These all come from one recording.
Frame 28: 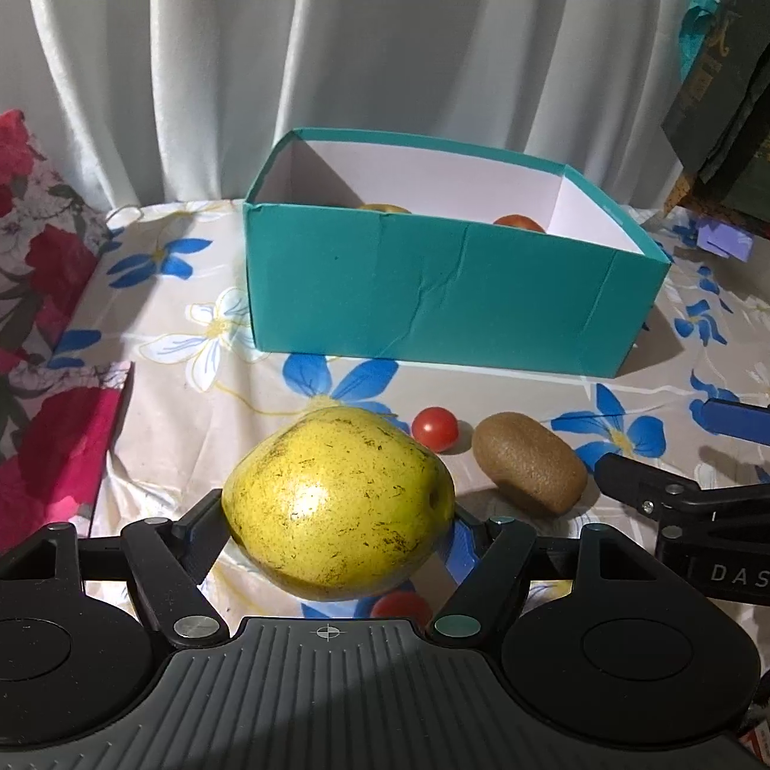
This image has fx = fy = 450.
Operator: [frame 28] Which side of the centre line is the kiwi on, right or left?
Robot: right
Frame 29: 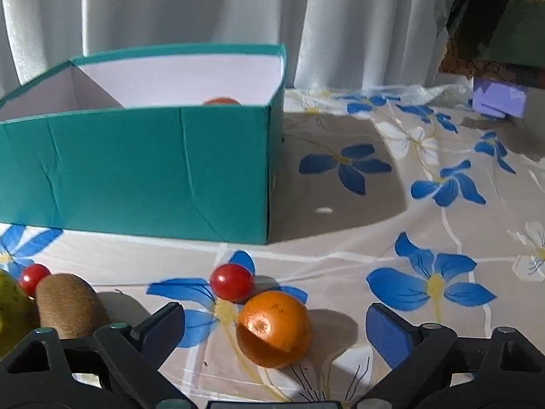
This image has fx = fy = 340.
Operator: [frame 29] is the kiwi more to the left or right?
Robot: left
